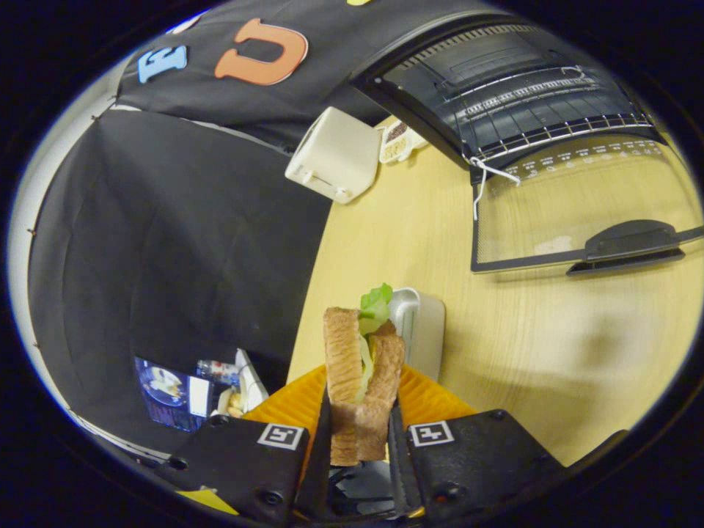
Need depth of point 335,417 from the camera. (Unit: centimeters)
8.5
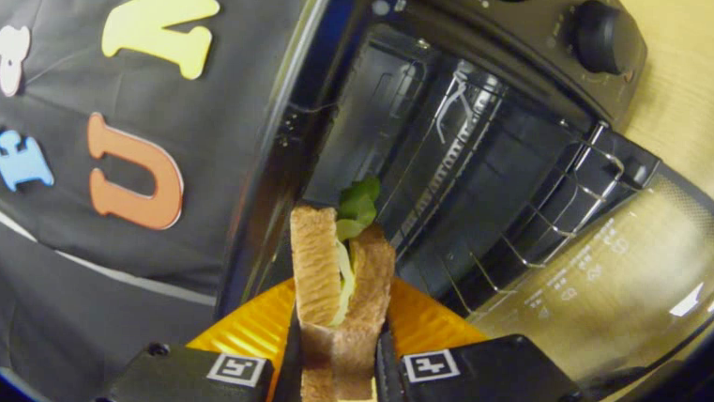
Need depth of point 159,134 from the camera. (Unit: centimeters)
53.9
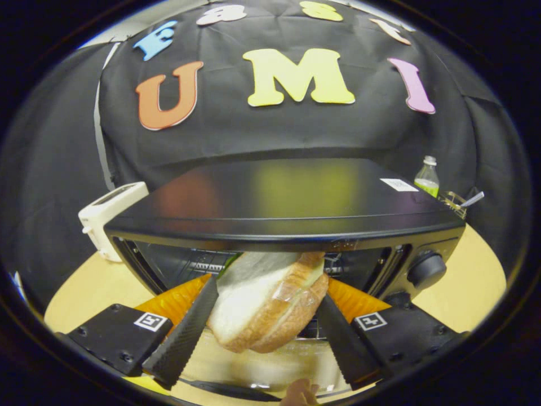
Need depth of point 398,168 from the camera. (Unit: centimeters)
50.1
